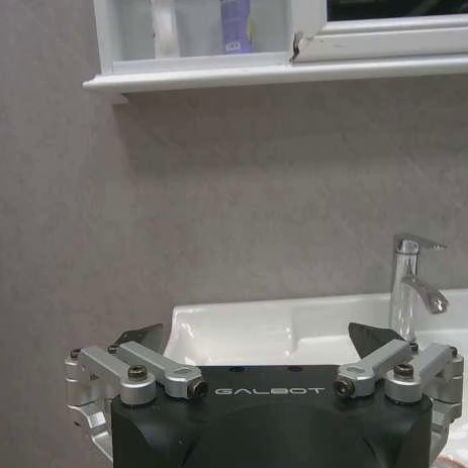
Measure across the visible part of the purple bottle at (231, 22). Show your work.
Real span ≈ 4.1 cm
Edge pixels: (221, 23), (249, 22)
Span in the image = sqrt((249 - 221)^2 + (23 - 22)^2) = 28 px
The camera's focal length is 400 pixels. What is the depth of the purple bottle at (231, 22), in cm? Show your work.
Depth = focal length * real span / span in the image = 400 * 4.1 / 28 = 58.6 cm
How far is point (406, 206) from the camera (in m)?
0.701
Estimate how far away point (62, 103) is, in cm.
66.7
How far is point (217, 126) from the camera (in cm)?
67.4
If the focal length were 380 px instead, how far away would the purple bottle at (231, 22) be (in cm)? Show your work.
Depth = focal length * real span / span in the image = 380 * 4.1 / 28 = 55.6 cm
